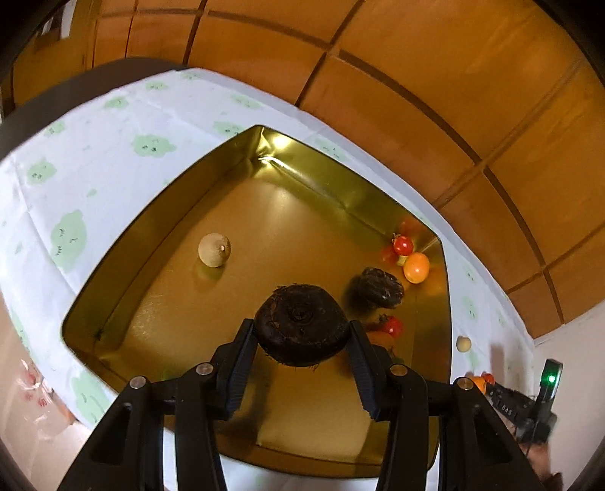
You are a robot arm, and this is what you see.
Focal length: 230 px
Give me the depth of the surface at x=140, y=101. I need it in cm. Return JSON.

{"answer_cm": 24.9}

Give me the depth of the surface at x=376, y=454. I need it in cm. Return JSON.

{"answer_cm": 15.5}

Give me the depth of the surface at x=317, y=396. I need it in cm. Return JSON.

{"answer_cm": 16.7}

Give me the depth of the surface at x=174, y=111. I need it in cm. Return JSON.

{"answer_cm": 26.5}

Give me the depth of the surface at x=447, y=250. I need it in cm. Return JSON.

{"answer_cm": 38.7}

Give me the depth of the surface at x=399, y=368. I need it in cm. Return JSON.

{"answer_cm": 7.2}

